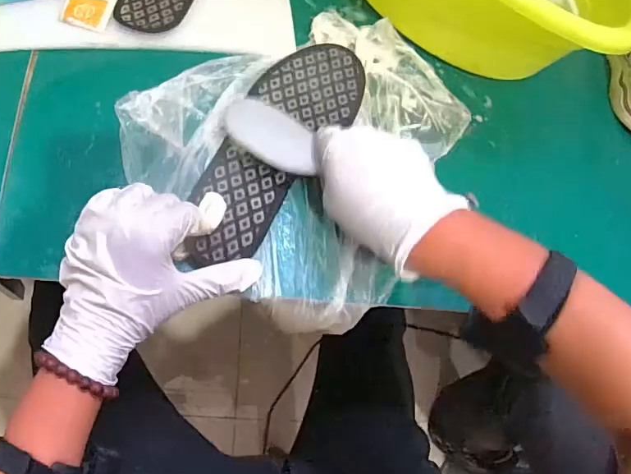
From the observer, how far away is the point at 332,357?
0.785 metres

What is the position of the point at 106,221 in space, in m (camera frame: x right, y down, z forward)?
(-0.141, -0.012, 0.322)

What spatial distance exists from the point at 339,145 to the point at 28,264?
0.825 feet

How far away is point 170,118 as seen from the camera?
406 millimetres

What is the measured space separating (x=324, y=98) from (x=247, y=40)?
0.090 metres

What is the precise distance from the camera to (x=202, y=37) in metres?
0.437

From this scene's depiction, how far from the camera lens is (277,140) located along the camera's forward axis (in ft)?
1.308

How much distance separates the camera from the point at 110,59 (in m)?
0.412

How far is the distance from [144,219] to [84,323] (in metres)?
0.084

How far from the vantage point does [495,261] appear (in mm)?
310

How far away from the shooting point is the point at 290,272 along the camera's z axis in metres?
0.396

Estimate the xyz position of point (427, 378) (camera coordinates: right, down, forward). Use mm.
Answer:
(291, 337, 1204)

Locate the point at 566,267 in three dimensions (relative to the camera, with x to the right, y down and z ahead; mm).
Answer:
(170, 15, 304)

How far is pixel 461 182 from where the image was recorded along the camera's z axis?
0.480 metres

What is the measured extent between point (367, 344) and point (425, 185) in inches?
18.95

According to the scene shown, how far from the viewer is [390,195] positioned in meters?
0.333
